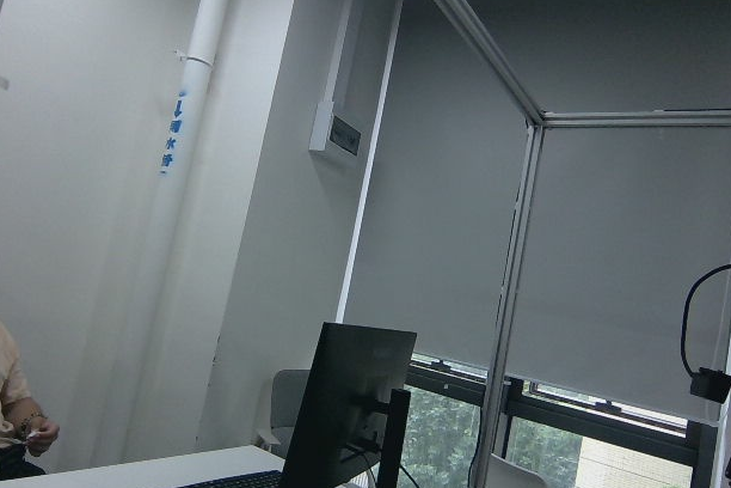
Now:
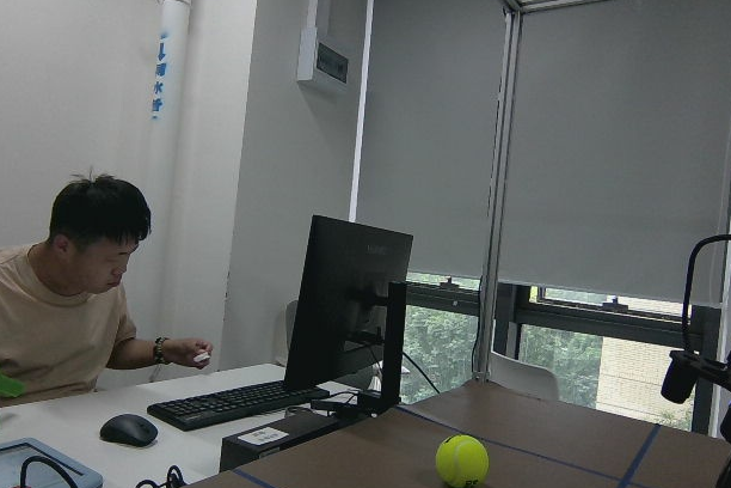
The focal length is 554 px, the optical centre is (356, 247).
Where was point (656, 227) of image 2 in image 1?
[655, 334]
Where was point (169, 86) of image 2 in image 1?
[181, 143]
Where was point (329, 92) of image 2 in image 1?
[338, 163]
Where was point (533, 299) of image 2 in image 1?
[526, 391]
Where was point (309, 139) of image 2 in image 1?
[315, 207]
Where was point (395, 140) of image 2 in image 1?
[400, 215]
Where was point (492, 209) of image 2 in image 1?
[502, 318]
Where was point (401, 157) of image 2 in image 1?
[404, 232]
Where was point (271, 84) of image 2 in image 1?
[284, 151]
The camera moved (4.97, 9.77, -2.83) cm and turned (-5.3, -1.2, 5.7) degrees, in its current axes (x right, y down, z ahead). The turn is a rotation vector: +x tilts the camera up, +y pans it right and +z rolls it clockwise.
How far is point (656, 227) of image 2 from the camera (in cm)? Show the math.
Same point in image 1: (655, 334)
Lens distortion: small
Without the rotation = (655, 334) rotated by (5.3, 1.2, -5.7) degrees = (672, 252)
Shift in y = 252 − 227 = 25 px
Pixels from centre = 252 − 247 = 5 px
Depth = (focal length × move down − pixels from centre × move ahead) ÷ shift = (554 × 9.77 − 5 × (-2.83)) ÷ 25 = (5412.58 − (-14.15)) ÷ 25 = 5426.73 ÷ 25 = 217.1 cm
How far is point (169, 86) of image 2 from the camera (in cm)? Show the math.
Same point in image 1: (181, 143)
Lens distortion: small
Without the rotation = (181, 143) rotated by (5.3, 1.2, -5.7) degrees = (178, 108)
Shift in y = 108 − 86 = 22 px
Pixels from centre = 108 − 247 = -139 px
Depth = (focal length × move down − pixels from centre × move ahead) ÷ shift = (554 × 9.77 − (-139) × (-2.83)) ÷ 22 = (5412.58 − 393.37) ÷ 22 = 5019.21 ÷ 22 = 228.1 cm
